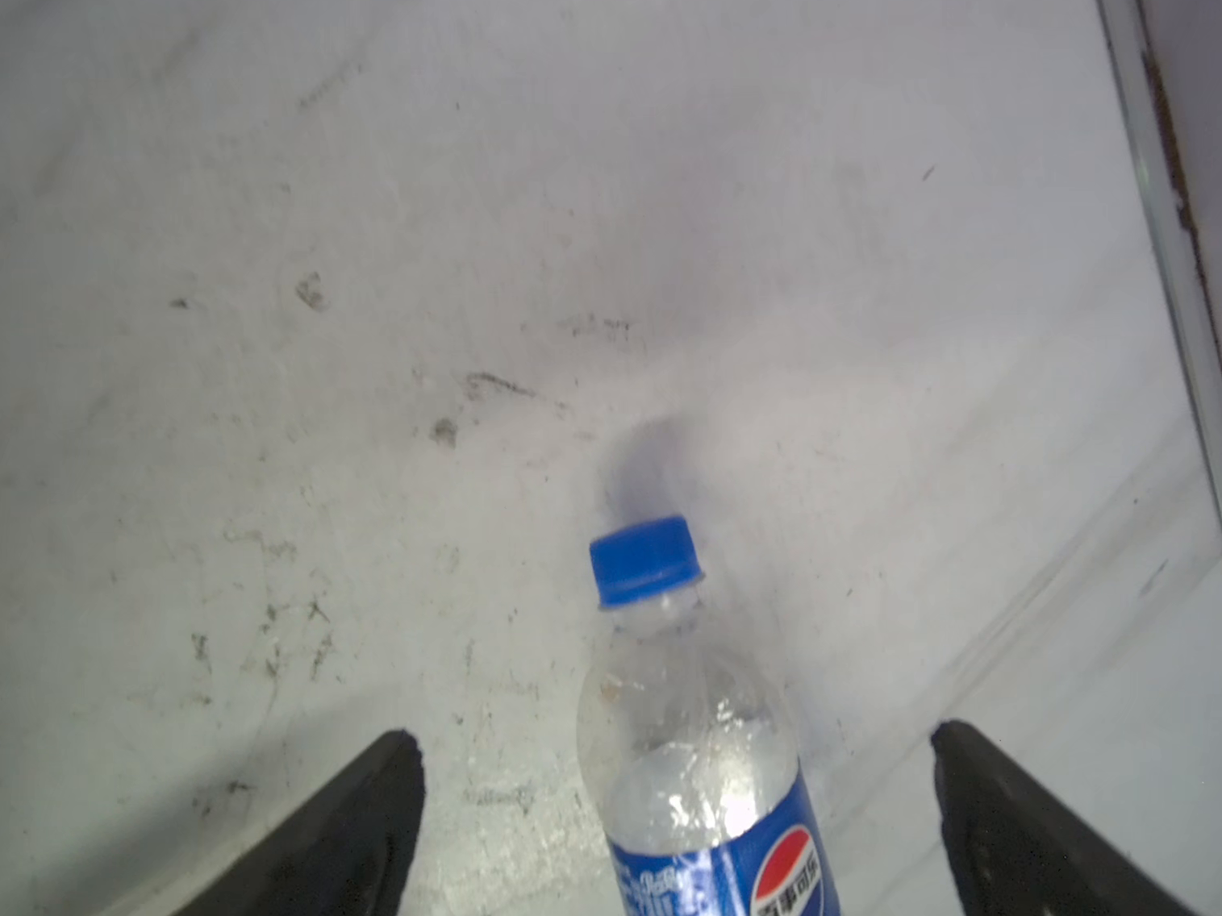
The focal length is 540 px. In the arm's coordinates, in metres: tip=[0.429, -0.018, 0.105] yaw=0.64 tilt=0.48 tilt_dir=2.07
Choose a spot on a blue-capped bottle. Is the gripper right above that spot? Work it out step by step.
Blue-capped bottle: at (684, 843)
Going straight down, the gripper lands at: (648, 608)
Error right in the picture ≈ 0.007 m
Error up in the picture ≈ -0.045 m
Picture right, in the arm's axes = (cos(yaw), sin(yaw)) = (cos(0.64), sin(0.64)) = (0.802, 0.597)
Picture up, in the arm's axes = (-sin(yaw), cos(yaw)) = (-0.597, 0.802)
Move = error right × picture right + error up × picture up = 0.007 × (0.802, 0.597) + (-0.045) × (-0.597, 0.802) = (0.032, -0.032) m
New position = tip + move = (0.429, -0.018) + (0.032, -0.032) = (0.461, -0.050) m
Distance to move = √(0.032² + (-0.032)²) = 0.045 m
Lined up (within 0.02 m)? 0.045 ≥ 0.02, so no
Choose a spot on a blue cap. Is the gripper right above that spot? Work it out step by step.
Blue cap: at (646, 557)
Going straight down, the gripper lands at: (648, 608)
Error right in the picture ≈ -0.002 m
Error up in the picture ≈ 0.023 m
Picture right, in the arm's axes = (cos(yaw), sin(yaw)) = (cos(0.64), sin(0.64)) = (0.802, 0.597)
Picture up, in the arm's axes = (-sin(yaw), cos(yaw)) = (-0.597, 0.802)
Move = error right × picture right + error up × picture up = -0.002 × (0.802, 0.597) + 0.023 × (-0.597, 0.802) = (-0.015, 0.017) m
New position = tip + move = (0.429, -0.018) + (-0.015, 0.017) = (0.414, -0.001) m
Distance to move = √((-0.015)² + 0.017²) = 0.023 m
Lined up (within 0.02 m)? 0.023 ≥ 0.02, so no
